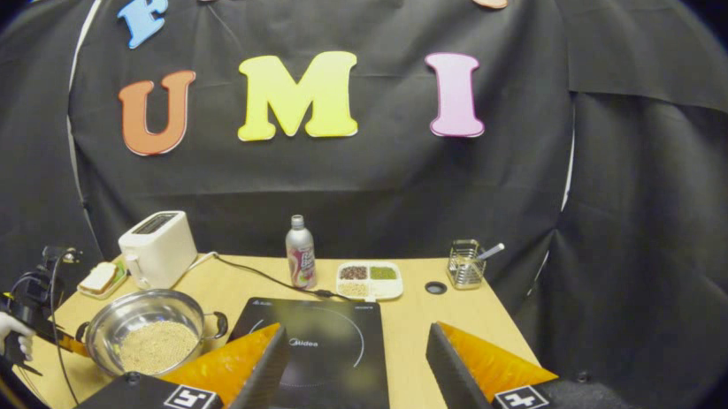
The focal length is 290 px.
### Of the surface at 410,215 and the surface at 176,243, which sits deeper in the scene?
As for the surface at 410,215 and the surface at 176,243, the farther away is the surface at 410,215.

### Compare the depth of the surface at 376,292 and the surface at 474,140; which is closer to the camera?
Of the two, the surface at 376,292 and the surface at 474,140, the one nearest the camera is the surface at 376,292.

### Find the depth of the surface at 451,262. (Unit: millimetres)
The camera sees the surface at 451,262 at a depth of 690 mm.

### Calculate the distance from the surface at 376,292 to the surface at 451,262. (Unit: millimetres)
The distance separating the surface at 376,292 and the surface at 451,262 is roughly 216 mm.

### Taking depth into account, what's the distance between the surface at 410,215 and the surface at 342,75 (millimetres)?
The vector from the surface at 410,215 to the surface at 342,75 has a length of 507 mm.

### How far into the scene is the surface at 549,334, counting from the camera (millimetres)?
Seen from the camera, the surface at 549,334 lies at a depth of 788 mm.

### the depth at the surface at 342,75 (millimetres)?
The distance from the camera to the surface at 342,75 is 729 mm.

